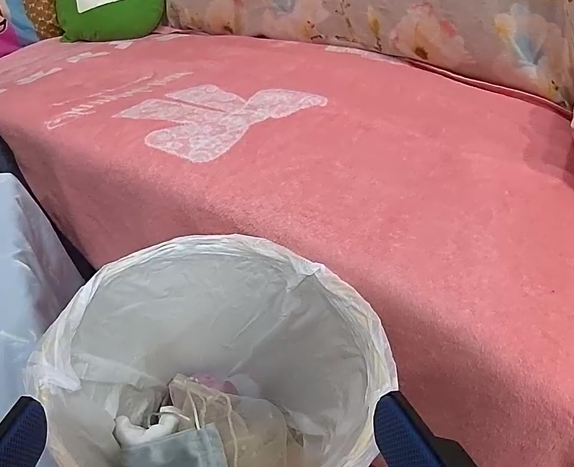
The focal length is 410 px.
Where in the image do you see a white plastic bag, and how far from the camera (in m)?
(103,280), 0.303 m

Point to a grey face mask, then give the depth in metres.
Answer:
[172, 462], 0.309 metres

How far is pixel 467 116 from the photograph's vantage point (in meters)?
0.590

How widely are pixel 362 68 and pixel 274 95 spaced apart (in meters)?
0.255

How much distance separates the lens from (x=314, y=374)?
36.4 centimetres

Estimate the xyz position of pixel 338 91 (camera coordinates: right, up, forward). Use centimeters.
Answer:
(8.8, 22.5, 62.2)

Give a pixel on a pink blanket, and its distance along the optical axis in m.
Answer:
(374, 189), 0.398 m

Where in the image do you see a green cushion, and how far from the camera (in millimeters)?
(109, 0), 1026 millimeters

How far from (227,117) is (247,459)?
0.409m

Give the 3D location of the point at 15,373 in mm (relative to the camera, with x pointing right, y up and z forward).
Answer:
(-199, -101, 240)

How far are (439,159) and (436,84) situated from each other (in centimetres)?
33.4

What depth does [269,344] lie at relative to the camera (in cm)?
39.9

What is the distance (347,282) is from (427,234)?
0.090 meters

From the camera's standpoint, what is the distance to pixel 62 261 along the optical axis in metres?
0.508

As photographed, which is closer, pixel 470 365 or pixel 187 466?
pixel 470 365

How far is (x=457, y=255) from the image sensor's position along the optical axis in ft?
1.066

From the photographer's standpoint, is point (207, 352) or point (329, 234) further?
point (207, 352)

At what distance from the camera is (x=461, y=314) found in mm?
279

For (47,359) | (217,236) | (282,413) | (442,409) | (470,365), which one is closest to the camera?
(47,359)

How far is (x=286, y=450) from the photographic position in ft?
1.159

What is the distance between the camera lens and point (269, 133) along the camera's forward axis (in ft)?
1.598
